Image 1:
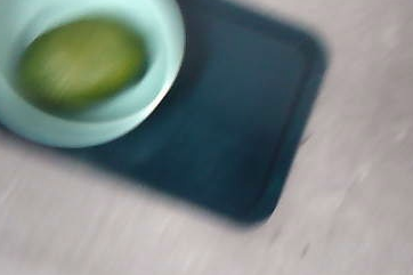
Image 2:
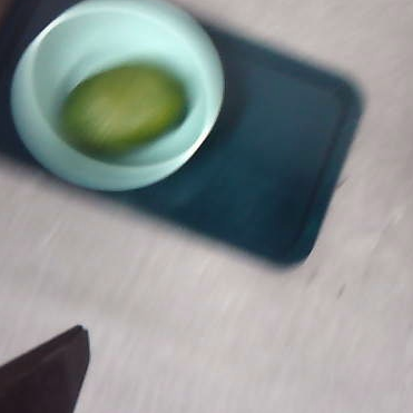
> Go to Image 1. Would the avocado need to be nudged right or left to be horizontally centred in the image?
Right
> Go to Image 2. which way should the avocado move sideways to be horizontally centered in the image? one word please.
Right
